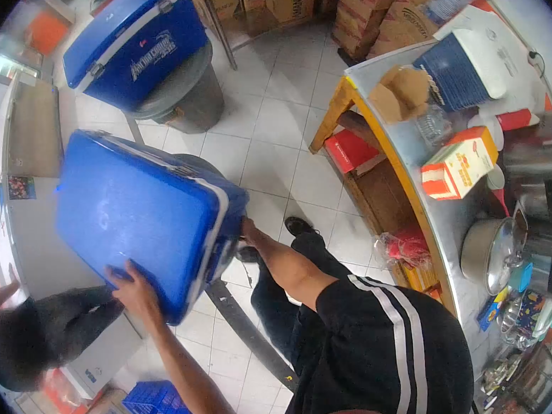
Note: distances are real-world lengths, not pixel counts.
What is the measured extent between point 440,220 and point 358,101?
1.283 ft

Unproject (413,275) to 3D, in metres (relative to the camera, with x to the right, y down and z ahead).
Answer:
(0.740, 0.365, 0.964)

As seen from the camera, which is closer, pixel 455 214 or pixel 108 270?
pixel 108 270

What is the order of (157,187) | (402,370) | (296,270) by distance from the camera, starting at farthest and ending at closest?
1. (296,270)
2. (157,187)
3. (402,370)

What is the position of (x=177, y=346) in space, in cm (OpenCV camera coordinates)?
(-18.8, 26.0, 31.7)

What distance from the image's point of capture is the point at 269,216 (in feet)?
4.16

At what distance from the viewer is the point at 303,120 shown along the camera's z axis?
1.26m

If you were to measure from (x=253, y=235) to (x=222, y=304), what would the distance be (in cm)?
94.2

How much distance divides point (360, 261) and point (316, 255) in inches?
28.43

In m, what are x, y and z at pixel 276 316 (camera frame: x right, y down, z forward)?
(0.000, 0.332, 0.607)

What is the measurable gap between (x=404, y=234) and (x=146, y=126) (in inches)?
69.69

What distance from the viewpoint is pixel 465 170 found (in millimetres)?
375

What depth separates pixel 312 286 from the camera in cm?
36.7

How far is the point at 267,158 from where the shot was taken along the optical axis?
127.5cm

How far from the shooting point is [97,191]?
0.37 m

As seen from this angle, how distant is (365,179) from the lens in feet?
3.48

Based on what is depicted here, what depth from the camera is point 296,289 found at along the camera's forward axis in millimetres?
386

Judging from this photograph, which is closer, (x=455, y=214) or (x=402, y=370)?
(x=402, y=370)

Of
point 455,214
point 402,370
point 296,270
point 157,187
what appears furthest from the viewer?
point 455,214

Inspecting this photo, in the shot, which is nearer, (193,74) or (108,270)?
(108,270)

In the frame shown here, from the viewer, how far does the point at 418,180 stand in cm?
46.8

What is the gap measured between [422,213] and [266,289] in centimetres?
54.0

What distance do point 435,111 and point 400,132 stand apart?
134 millimetres
